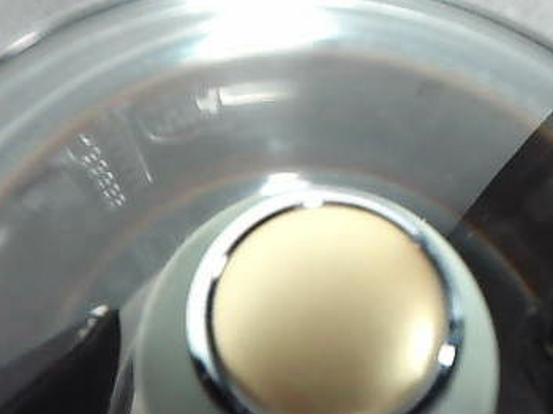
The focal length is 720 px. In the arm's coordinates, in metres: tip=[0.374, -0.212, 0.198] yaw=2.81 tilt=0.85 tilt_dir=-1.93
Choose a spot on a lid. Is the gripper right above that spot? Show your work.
Lid: pixel (37, 203)
Going straight down, the gripper lands at: (324, 329)
Gap right in the image ≈ -0.081 m
Gap up in the image ≈ 0.056 m
Image right, in the arm's axes = (cos(yaw), sin(yaw)) = (cos(2.81), sin(2.81)) = (-0.946, 0.326)
Image up, in the arm's axes = (-sin(yaw), cos(yaw)) = (-0.326, -0.946)
Move = gap right × image right + gap up × image up = -0.081 × (-0.946, 0.326) + 0.056 × (-0.326, -0.946) = (0.058, -0.079) m
Target = tip + move = (0.374, -0.212) + (0.058, -0.079) = (0.432, -0.291) m
Distance to move = √(0.058² + (-0.079)²) = 0.098 m
Lined up (within 0.02 m)? 0.098 ≥ 0.02, so no
